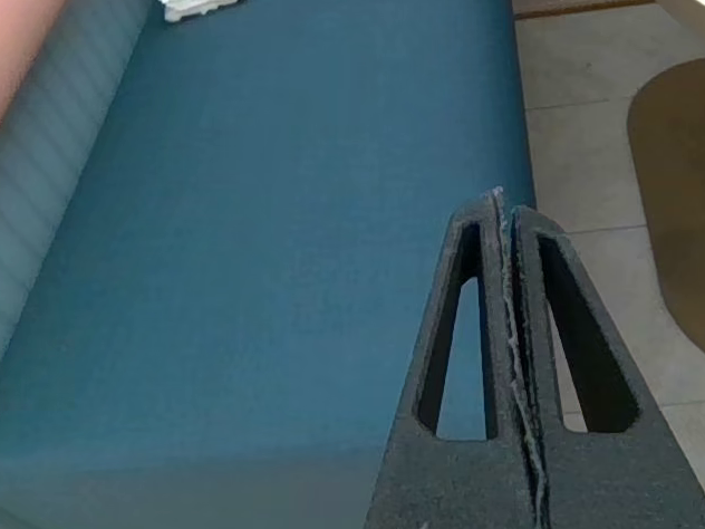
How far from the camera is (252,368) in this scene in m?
0.637

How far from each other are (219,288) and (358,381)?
177 millimetres

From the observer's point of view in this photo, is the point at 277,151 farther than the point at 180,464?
Yes

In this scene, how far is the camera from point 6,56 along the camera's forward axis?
72.0 centimetres

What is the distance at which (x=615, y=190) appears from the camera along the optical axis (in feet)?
4.075

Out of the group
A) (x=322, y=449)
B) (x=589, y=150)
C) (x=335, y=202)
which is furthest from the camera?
(x=589, y=150)

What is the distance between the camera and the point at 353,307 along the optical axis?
65.3 cm

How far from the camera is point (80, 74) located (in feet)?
2.945

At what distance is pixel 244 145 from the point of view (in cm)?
82.6

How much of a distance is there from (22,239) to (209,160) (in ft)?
0.662

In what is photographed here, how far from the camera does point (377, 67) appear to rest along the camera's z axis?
855 millimetres

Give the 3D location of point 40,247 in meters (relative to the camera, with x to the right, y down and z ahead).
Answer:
(-0.320, -0.019, 0.794)

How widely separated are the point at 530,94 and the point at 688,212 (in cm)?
41.5

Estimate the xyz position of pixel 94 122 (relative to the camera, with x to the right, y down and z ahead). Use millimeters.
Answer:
(-307, -172, 910)

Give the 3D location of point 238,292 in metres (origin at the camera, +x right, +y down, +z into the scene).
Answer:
(-0.104, 0.026, 0.695)

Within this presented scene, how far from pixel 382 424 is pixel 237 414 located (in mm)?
122

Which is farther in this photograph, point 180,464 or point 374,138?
point 374,138

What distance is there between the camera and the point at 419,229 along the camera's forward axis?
0.691 meters

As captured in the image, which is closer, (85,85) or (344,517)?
(344,517)

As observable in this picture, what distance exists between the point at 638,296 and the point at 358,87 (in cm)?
57.7

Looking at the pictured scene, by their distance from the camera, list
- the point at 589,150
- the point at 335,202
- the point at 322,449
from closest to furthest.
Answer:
the point at 322,449 < the point at 335,202 < the point at 589,150

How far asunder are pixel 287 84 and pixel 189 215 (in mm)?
210

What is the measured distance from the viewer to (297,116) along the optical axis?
0.835 m
